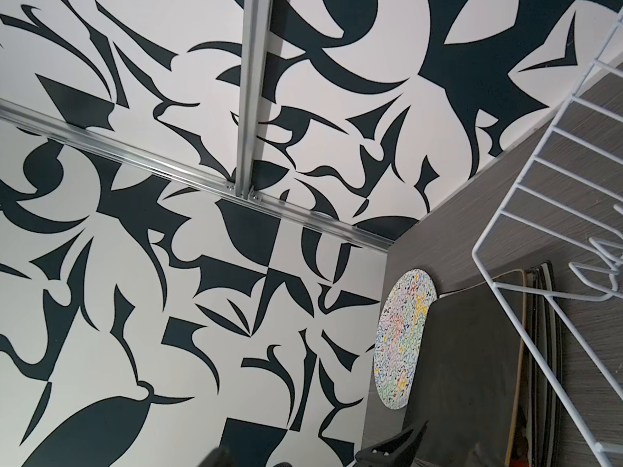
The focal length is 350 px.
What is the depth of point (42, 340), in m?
0.68
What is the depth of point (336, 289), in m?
0.92
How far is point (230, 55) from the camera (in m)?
0.54
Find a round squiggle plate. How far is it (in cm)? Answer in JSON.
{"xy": [403, 314], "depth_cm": 72.8}
